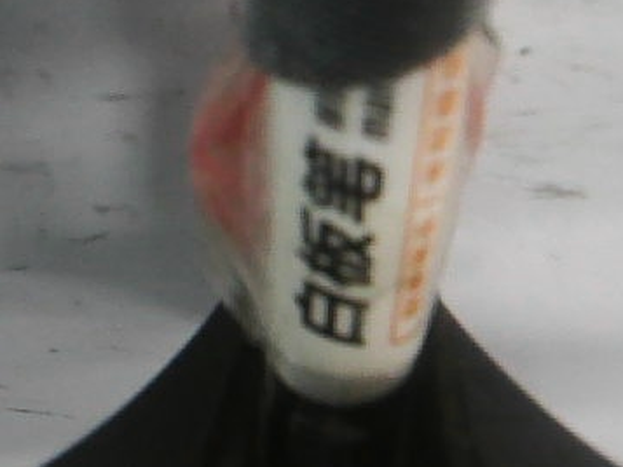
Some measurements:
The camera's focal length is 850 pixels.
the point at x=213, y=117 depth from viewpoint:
9.9 cm
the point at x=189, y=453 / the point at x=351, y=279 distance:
2.4 cm
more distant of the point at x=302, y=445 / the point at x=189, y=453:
the point at x=302, y=445
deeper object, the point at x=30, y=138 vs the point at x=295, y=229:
the point at x=30, y=138
